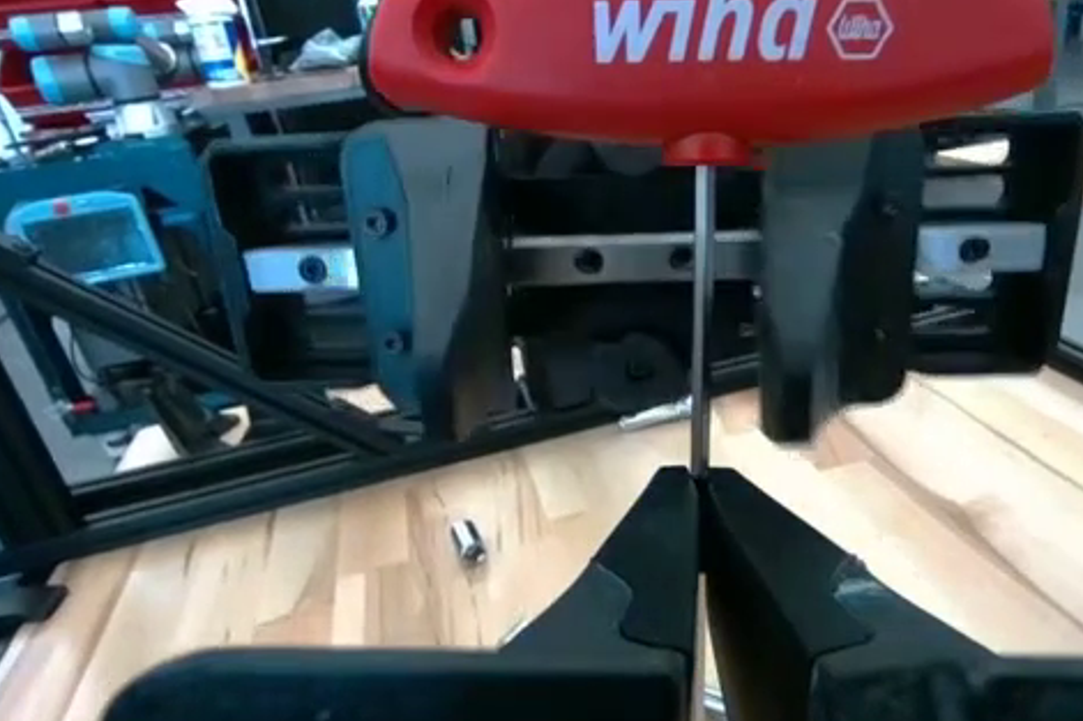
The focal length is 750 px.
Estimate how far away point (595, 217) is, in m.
0.164
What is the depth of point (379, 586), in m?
0.436
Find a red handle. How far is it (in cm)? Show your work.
Position in the image: (708, 49)
Opposite edges: (369, 52), (1051, 52)
Size in the image = 1051 − 369 = 682 px
True size ≈ 8.3 cm
Distance from the camera = focal length × true size ÷ size in the image = 750 × 8.3 ÷ 682 = 9.1 cm
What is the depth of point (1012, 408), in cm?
53.2
